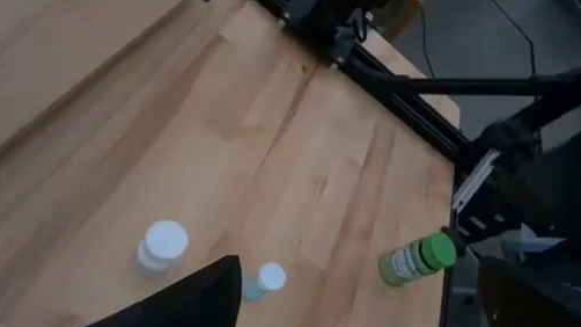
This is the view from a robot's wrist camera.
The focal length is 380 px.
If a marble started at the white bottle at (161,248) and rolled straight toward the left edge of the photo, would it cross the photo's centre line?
no
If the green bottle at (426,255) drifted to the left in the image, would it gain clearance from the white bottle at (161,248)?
no
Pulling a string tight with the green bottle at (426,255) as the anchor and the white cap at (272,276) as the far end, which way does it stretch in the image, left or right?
left
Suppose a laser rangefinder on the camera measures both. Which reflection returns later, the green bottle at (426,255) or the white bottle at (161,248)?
the green bottle
